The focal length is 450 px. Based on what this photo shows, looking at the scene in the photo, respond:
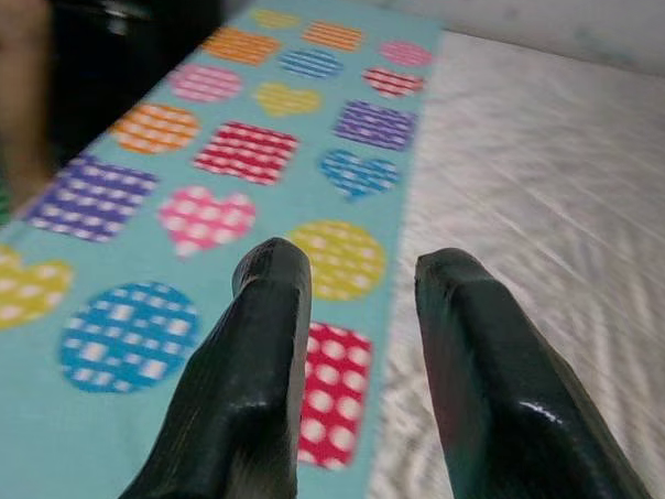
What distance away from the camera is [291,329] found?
67 mm

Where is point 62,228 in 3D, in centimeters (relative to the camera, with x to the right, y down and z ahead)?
(-32.6, -2.5, 53.8)

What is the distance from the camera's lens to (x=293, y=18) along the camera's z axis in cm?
106.1

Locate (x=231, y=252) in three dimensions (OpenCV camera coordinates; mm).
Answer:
(-122, 4, 547)

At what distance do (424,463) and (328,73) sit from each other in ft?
2.433

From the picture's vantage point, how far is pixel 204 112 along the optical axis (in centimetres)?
75.0

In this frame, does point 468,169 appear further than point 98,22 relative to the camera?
No

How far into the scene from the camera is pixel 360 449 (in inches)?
16.12

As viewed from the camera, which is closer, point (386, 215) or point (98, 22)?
point (386, 215)

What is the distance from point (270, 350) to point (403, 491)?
390 mm

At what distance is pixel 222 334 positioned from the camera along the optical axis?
2.64 inches

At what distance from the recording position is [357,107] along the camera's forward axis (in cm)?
82.8

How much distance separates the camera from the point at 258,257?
0.294 feet

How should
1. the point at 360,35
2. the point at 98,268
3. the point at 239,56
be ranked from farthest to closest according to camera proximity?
the point at 360,35 > the point at 239,56 > the point at 98,268

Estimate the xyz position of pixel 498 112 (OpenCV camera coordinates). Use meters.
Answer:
(0.330, -0.272, 0.894)

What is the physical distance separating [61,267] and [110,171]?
176 mm

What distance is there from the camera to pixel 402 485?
39.7 centimetres

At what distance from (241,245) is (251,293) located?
1.620 feet

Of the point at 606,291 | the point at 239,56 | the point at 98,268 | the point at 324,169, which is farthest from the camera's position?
the point at 239,56

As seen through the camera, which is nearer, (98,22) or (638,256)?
(638,256)

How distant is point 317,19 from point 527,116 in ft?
1.789

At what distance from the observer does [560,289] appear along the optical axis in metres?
0.580

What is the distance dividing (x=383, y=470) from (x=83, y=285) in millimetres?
364
